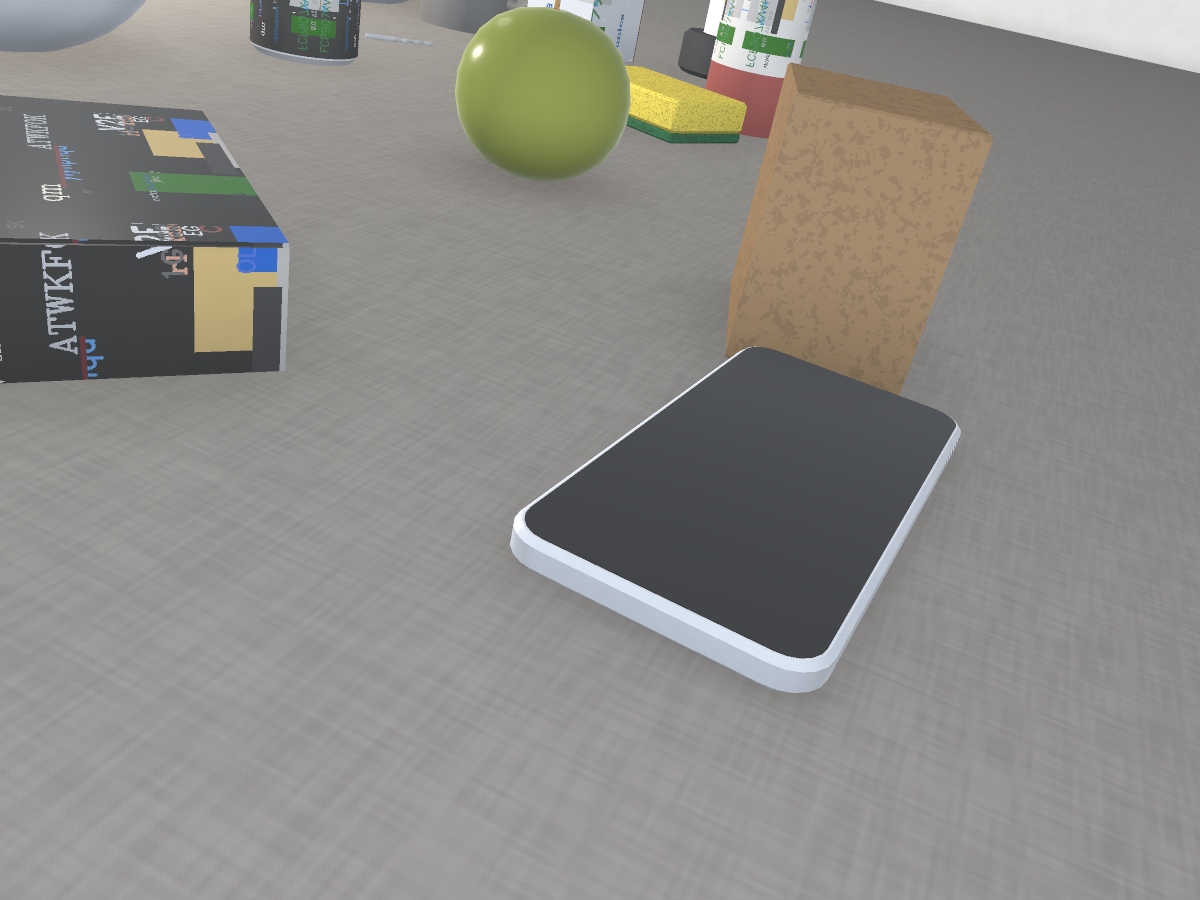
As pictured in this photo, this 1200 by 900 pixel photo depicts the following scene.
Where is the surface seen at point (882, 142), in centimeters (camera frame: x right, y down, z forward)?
(8.1, -8.8, 28.5)

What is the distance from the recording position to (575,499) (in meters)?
0.214

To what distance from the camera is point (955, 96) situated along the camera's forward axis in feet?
3.778

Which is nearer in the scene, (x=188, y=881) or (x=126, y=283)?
(x=188, y=881)

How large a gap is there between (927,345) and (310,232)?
0.228 m

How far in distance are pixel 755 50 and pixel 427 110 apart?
0.758 feet

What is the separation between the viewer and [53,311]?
0.738ft

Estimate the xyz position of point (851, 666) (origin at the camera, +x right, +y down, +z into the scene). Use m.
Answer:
(0.049, 0.042, 0.195)

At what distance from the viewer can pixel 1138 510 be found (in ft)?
0.920

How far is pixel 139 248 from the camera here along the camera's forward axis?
0.744ft

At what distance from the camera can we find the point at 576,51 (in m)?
0.426

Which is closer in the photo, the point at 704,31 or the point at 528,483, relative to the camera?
the point at 528,483

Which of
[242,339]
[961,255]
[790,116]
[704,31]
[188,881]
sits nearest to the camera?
[188,881]

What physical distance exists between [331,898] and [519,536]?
83mm

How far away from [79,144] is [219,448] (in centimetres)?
12.1

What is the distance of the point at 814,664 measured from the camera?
18.1 centimetres

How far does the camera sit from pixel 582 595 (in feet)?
0.648
